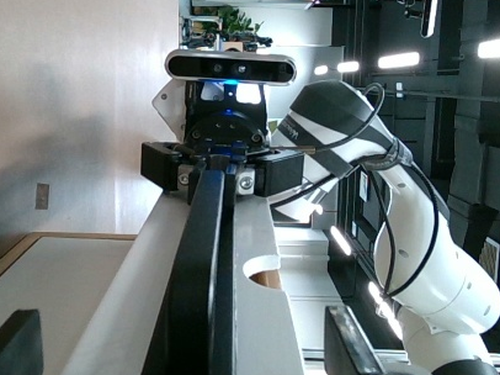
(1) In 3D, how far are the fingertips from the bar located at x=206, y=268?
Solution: 2.3 cm
